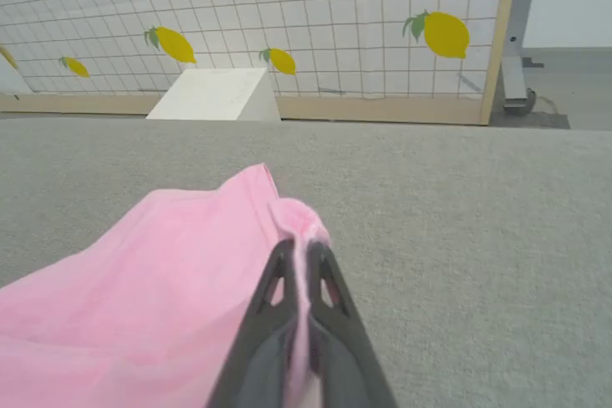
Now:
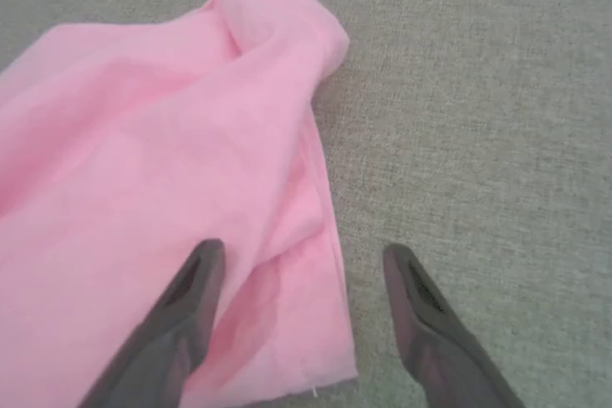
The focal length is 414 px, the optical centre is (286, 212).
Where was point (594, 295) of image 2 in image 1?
[401, 321]
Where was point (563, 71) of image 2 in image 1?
[401, 220]
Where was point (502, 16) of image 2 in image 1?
[377, 192]
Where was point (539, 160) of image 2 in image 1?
[384, 262]
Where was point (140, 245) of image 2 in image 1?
[195, 300]
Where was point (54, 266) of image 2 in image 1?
[151, 312]
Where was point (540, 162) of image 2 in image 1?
[385, 263]
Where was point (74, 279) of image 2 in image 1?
[161, 318]
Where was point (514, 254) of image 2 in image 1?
[369, 304]
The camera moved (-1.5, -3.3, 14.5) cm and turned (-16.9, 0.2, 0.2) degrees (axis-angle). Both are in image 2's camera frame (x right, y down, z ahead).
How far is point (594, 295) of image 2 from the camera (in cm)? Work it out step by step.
Match in image 1: (401, 321)
Lens distortion: small
Without the rotation = (401, 321) rotated by (16.9, -0.2, -0.2) degrees = (396, 196)
Disparity in x = 396 - 594 = -198 px
Pixels from centre = 396 - 286 = 110 px
Depth = (focal length × move right - pixels from centre × move ahead) / disparity = (414 × (-1.5) - 110 × 14.5) / (-198) = (-621 - 1595) / (-198) = -2216 / (-198) = 11.2 cm
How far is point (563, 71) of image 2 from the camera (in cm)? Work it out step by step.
Match in image 1: (401, 220)
Lens distortion: small
Without the rotation = (401, 220) rotated by (16.9, -0.2, -0.2) degrees = (404, 95)
Disparity in x = 404 - 563 = -159 px
Pixels from centre = 404 - 286 = 118 px
Depth = (focal length × move right - pixels from centre × move ahead) / disparity = (414 × (-1.5) - 118 × 14.5) / (-159) = (-621 - 1711) / (-159) = -2332 / (-159) = 14.7 cm
